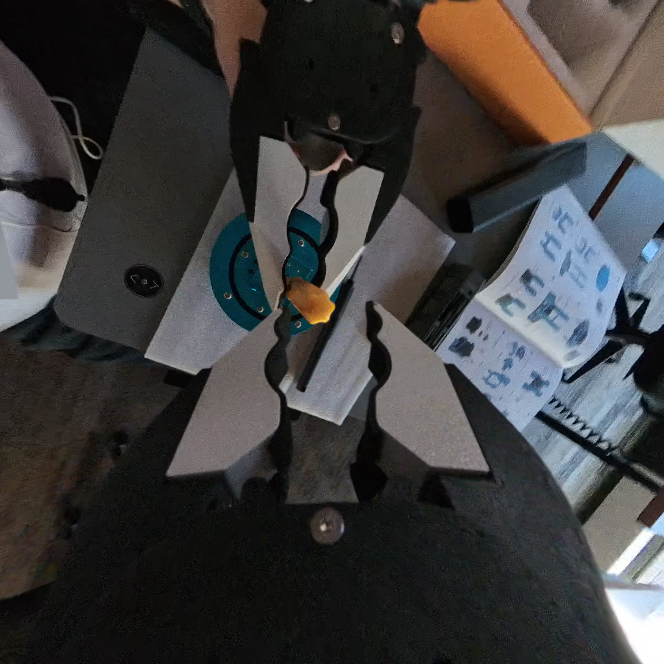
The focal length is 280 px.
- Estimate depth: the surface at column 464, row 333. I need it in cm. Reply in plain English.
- I'd say 44.6 cm.
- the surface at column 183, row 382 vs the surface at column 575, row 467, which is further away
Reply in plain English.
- Farther: the surface at column 575, row 467
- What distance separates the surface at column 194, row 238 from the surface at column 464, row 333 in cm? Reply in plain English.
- Approximately 40.1 cm.
